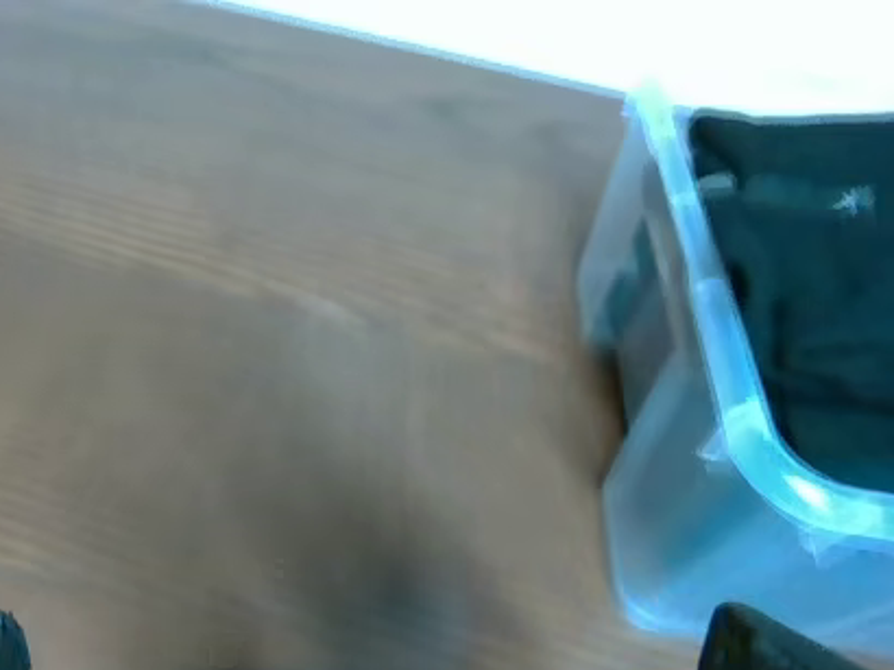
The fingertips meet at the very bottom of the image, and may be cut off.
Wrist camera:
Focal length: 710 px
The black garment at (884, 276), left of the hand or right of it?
Right.
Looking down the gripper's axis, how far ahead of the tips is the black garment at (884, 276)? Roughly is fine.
16 centimeters.
